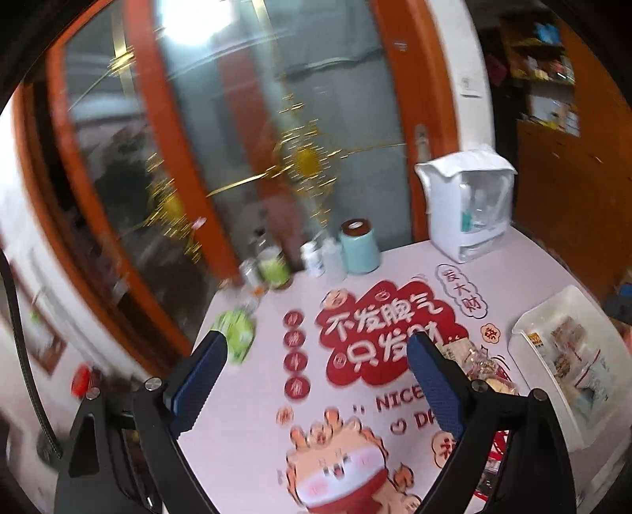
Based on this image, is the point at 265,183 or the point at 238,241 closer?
the point at 265,183

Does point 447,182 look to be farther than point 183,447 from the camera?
Yes

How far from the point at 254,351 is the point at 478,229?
66.1 cm

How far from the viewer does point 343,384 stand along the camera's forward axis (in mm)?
440

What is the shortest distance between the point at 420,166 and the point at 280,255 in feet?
1.568

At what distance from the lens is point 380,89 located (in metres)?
0.521

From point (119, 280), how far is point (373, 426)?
128.1 centimetres

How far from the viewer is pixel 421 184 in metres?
0.662

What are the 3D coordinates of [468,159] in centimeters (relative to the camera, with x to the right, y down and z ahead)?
(39.2, -27.6, 48.2)

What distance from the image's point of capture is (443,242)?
63.3 cm

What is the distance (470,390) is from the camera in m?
0.064

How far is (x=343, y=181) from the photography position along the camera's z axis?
0.670 metres

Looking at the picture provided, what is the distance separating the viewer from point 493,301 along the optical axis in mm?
483

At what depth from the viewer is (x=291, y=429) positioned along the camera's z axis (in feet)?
1.245

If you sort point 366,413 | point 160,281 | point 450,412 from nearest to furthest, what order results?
point 450,412 → point 366,413 → point 160,281

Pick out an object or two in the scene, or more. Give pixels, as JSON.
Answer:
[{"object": "bin", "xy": [553, 305]}]

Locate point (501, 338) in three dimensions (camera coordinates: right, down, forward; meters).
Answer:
(0.410, 0.153, 0.400)

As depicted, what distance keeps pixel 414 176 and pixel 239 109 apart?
53.9 centimetres
